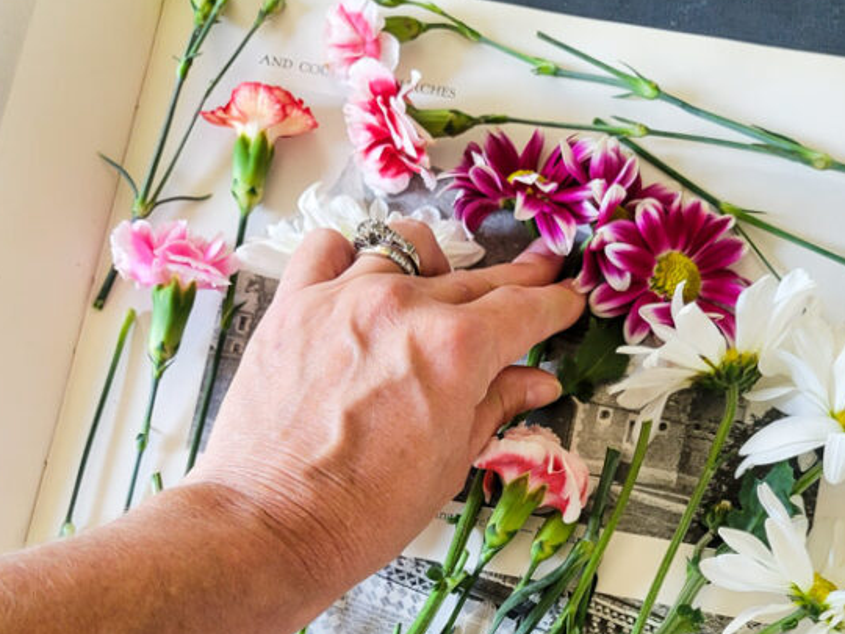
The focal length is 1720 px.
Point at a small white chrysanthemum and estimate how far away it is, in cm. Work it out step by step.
Pixel: (346, 227)
Edges: (238, 249), (462, 227)
Size in pixels = sqrt((462 - 238)^2 + (249 - 227)^2) = 225 px
Real size: about 6.0 cm
Distance from the camera = focal length * real size / size in pixels = 1720 * 6.0 / 225 = 45.9 cm
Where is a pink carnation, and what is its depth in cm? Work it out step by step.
Pixel: (385, 127)
Edges: (365, 58), (402, 190)
Size in pixels = sqrt((402 - 365)^2 + (190 - 58)^2) = 137 px
Real size: about 3.6 cm
Distance from the camera = focal length * real size / size in pixels = 1720 * 3.6 / 137 = 45.2 cm
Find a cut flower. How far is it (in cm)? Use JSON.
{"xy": [817, 594], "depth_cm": 41.6}
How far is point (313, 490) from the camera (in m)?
0.404
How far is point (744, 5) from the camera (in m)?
0.473
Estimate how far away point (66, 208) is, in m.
0.465
